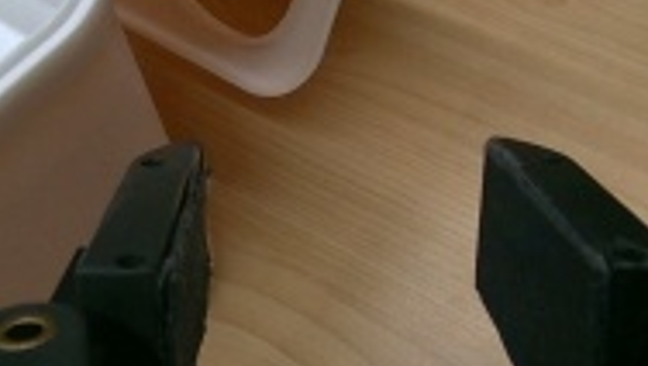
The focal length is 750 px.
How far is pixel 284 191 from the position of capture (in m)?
0.28

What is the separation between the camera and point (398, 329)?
9.55 inches

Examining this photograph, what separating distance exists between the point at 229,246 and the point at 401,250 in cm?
6.0

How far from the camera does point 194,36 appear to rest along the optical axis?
0.814ft

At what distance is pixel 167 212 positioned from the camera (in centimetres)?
8.3

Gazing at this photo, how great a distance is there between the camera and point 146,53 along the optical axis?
1.063ft

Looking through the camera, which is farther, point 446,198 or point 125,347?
point 446,198

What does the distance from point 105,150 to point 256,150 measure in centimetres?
11.5

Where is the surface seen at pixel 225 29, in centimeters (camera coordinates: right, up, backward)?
(-3.3, 5.1, -24.7)

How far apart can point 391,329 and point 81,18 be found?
142 millimetres

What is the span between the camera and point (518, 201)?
8.8 cm

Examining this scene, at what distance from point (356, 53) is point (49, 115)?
0.18m

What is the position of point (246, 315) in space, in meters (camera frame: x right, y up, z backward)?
(-0.026, -0.044, -0.250)

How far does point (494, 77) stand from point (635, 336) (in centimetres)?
23.0

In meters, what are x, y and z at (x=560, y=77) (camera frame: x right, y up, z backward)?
(0.089, 0.040, -0.289)

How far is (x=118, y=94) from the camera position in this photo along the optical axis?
0.561 feet

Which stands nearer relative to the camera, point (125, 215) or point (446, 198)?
point (125, 215)

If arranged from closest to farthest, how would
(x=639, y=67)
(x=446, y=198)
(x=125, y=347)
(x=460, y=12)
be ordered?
(x=125, y=347)
(x=446, y=198)
(x=639, y=67)
(x=460, y=12)

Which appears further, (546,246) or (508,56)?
(508,56)

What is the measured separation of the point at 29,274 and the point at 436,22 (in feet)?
0.66

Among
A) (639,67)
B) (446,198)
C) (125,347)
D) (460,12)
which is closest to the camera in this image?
(125,347)

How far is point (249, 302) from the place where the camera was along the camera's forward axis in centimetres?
25.2

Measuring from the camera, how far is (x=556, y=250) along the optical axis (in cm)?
8.0
